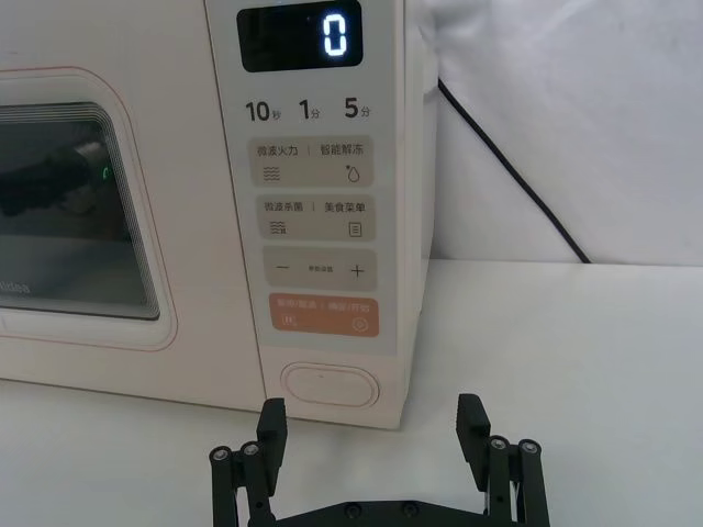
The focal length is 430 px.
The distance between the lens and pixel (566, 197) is 46.0 centimetres.
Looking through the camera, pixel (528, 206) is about 47.5 centimetres away.
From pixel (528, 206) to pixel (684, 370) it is 22.3 centimetres.
